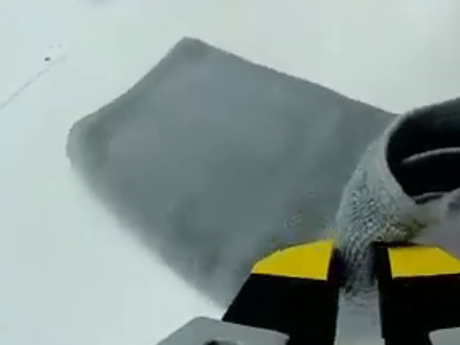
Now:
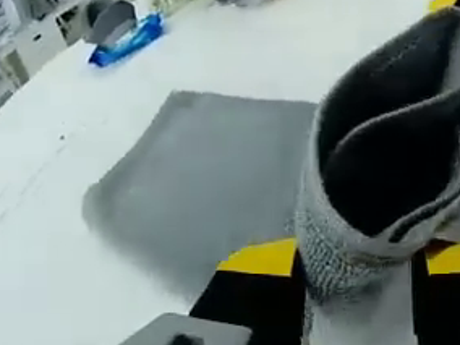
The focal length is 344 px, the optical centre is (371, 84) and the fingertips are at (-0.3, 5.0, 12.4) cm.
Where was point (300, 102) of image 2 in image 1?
[316, 85]
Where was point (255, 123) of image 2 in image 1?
[268, 96]
